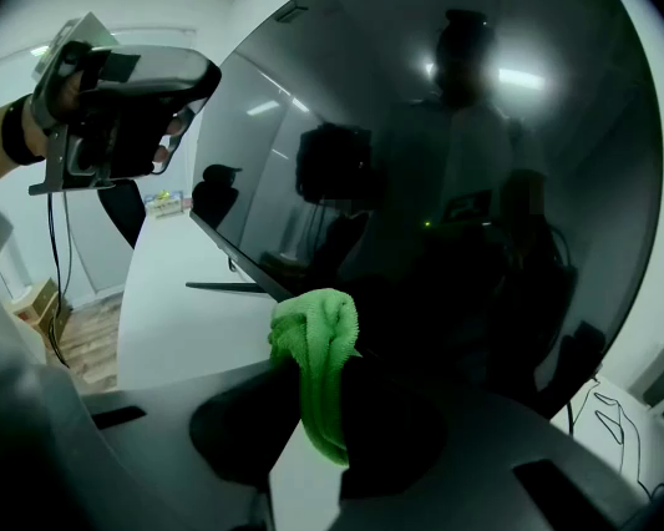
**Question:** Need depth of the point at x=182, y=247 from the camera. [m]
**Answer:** 0.492 m.

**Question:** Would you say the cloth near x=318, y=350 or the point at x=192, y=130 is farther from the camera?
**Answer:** The point at x=192, y=130.

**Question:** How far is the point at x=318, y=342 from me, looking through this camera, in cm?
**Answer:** 9.1 cm.

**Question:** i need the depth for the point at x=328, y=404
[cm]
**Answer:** 8.3 cm.

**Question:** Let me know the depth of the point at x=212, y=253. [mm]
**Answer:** 480 mm.

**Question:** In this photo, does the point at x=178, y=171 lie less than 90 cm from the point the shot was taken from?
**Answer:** No.

